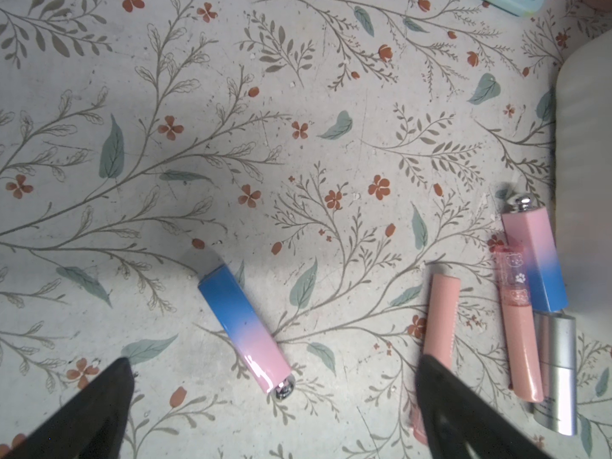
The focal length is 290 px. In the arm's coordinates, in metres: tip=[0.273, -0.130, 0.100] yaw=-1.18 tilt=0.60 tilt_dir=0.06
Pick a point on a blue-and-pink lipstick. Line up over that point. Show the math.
Blue-and-pink lipstick: pixel (244, 329)
Spot straight below the gripper: (246, 318)
Offset right in the image ≈ -0.001 m
Offset up in the image ≈ -0.005 m
Image right, in the arm's axes = (cos(yaw), sin(yaw)) = (cos(-1.18), sin(-1.18)) = (0.381, -0.925)
Image up, in the arm's axes = (-sin(yaw), cos(yaw)) = (0.925, 0.381)
Move = offset right · image right + offset up · image up = -0.001 · (0.381, -0.925) + (-0.005) · (0.925, 0.381) = (-0.005, -0.001) m
New position = tip + move = (0.273, -0.130) + (-0.005, -0.001) = (0.268, -0.131) m
Length of the move = √((-0.005)² + (-0.001)²) = 0.005 m
Already lined up (within 0.02 m)? 0.005 < 0.02, so yes
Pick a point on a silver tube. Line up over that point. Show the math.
Silver tube: pixel (556, 377)
Spot straight below the gripper: (246, 318)
Offset right in the image ≈ 0.224 m
Offset up in the image ≈ -0.052 m
Image right, in the arm's axes = (cos(yaw), sin(yaw)) = (cos(-1.18), sin(-1.18)) = (0.381, -0.925)
Image up, in the arm's axes = (-sin(yaw), cos(yaw)) = (0.925, 0.381)
Move = offset right · image right + offset up · image up = 0.224 · (0.381, -0.925) + (-0.052) · (0.925, 0.381) = (0.037, -0.227) m
New position = tip + move = (0.273, -0.130) + (0.037, -0.227) = (0.310, -0.357) m
Length of the move = √(0.037² + (-0.227)²) = 0.230 m
Already lined up (within 0.02 m)? 0.230 ≥ 0.02, so no
